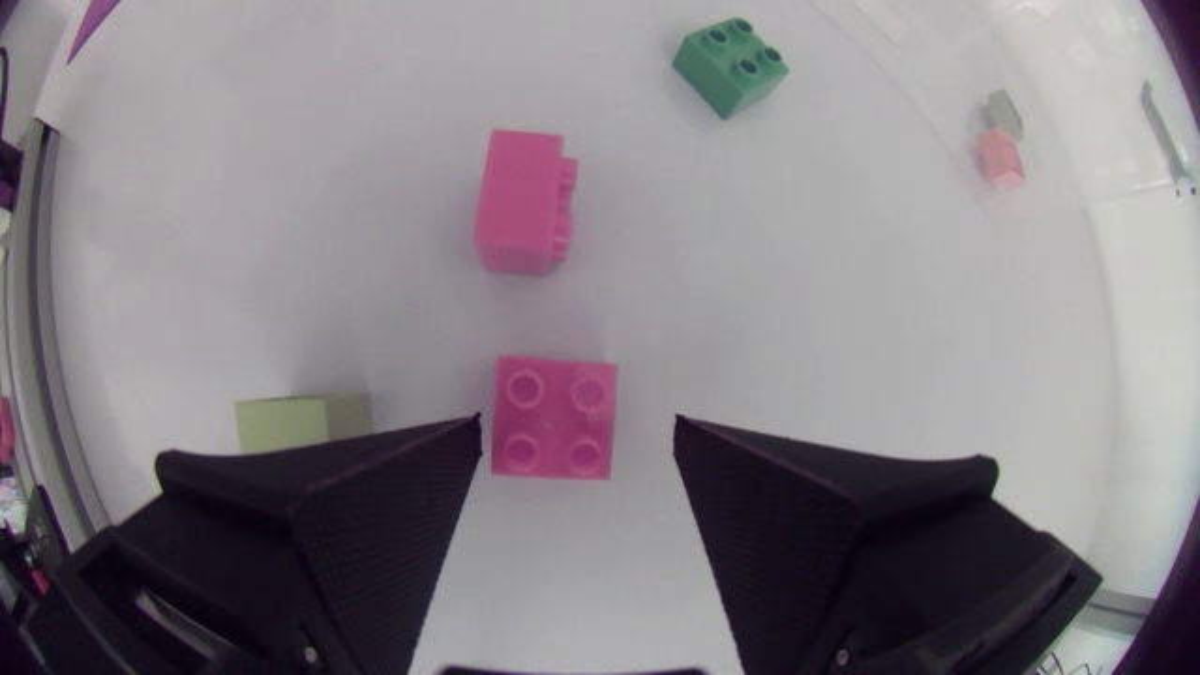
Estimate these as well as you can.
**Question:** In terms of depth, which comes first from the camera: the olive brick near <306, 420> or the green brick near <734, 62>?
**Answer:** The olive brick

**Question:** For my lab report, what is the width of the pink brick near <554, 417>?
**Answer:** Approx. 3.1 cm

